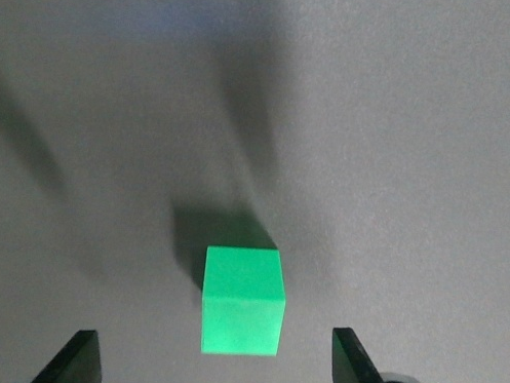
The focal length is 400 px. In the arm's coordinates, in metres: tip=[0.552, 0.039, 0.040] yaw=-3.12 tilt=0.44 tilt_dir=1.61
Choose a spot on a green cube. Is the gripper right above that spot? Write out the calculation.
Green cube: pixel (242, 284)
Going straight down, the gripper lands at: (218, 331)
Gap right in the image ≈ 0.010 m
Gap up in the image ≈ 0.019 m
Image right, in the arm's axes = (cos(yaw), sin(yaw)) = (cos(-3.12), sin(-3.12)) = (-1.000, -0.022)
Image up, in the arm's axes = (-sin(yaw), cos(yaw)) = (0.022, -1.000)
Move = gap right * image right + gap up * image up = 0.010 * (-1.000, -0.022) + 0.019 * (0.022, -1.000) = (-0.010, -0.019) m
Goal = tip + move = (0.552, 0.039) + (-0.010, -0.019) = (0.542, 0.020) m
Length of the move = sqrt((-0.010)^2 + (-0.019)^2) = 0.021 m
Lined up (within 0.02 m)? 0.021 >= 0.02, so no
